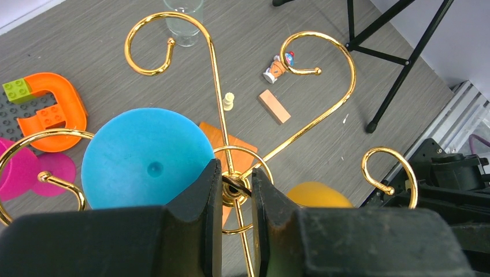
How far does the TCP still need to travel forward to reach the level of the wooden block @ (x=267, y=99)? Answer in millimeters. 310
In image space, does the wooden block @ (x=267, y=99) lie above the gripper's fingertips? yes
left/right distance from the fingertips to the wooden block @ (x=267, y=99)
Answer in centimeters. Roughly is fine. 5 right
